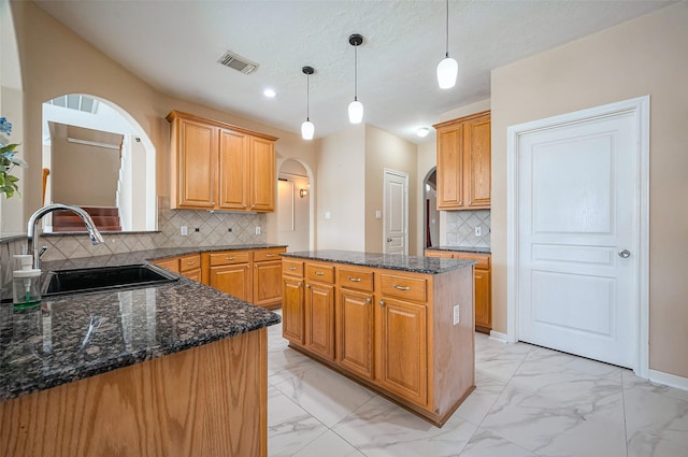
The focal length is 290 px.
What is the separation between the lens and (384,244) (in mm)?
4879

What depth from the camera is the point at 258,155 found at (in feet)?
13.5

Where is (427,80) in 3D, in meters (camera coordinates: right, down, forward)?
(0.91, -1.62, 3.19)

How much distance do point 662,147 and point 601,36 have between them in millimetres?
1040

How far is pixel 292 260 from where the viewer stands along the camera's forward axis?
8.70ft

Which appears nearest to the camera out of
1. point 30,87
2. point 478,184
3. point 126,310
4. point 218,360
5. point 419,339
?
point 218,360

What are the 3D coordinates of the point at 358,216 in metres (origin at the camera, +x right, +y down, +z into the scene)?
(0.23, -0.19, 4.61)

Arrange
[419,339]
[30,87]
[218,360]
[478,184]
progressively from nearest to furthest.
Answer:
[218,360] < [419,339] < [30,87] < [478,184]

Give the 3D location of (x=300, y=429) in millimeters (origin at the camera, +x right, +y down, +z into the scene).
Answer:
(-255, 1176, 1704)

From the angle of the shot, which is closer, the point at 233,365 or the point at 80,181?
the point at 233,365

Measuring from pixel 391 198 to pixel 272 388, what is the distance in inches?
144

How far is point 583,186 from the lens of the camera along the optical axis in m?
2.54

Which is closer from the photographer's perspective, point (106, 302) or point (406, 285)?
point (106, 302)

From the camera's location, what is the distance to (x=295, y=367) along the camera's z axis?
2449 mm

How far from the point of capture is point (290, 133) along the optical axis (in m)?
4.94

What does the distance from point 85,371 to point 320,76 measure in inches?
127

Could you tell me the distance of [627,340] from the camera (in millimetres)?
2334

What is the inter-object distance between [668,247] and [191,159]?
450 cm

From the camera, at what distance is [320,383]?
220cm

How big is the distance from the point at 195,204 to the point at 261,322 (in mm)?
3144

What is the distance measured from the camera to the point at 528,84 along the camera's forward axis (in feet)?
9.09

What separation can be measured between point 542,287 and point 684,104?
5.53 feet

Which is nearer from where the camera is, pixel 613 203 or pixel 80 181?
pixel 613 203
